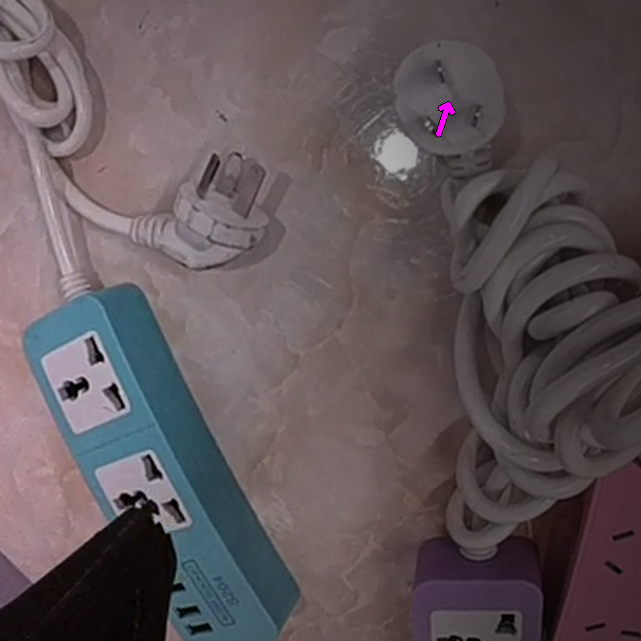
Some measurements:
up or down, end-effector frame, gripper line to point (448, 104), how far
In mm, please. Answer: 43 mm up relative to the gripper axis.
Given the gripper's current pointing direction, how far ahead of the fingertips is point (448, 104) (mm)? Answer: Point (448, 104): 117 mm.
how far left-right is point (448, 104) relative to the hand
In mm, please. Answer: 9 mm right.
